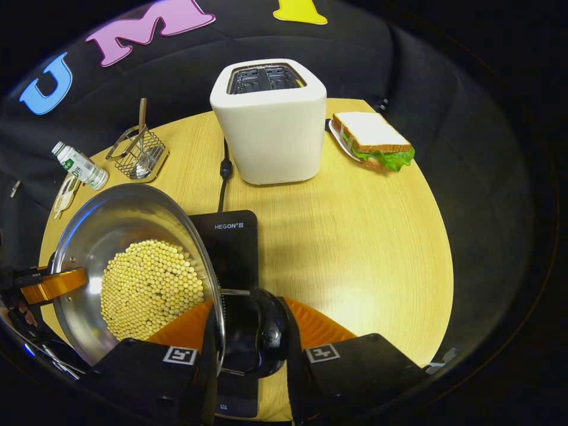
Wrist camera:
spatial distance the cooktop at (232, 248) to the toaster at (271, 127)	15.0 cm
camera depth of the cooktop at (232, 248)	19.3 cm
the toaster at (271, 127) z-depth	17.7 cm
greater camera distance (pixel (359, 172), pixel (358, 110))	Pixel (358, 110)
extra depth of pixel (124, 147) over pixel (359, 121)	12.8 cm
real distance pixel (359, 121) to pixel (318, 147)	14.5 cm
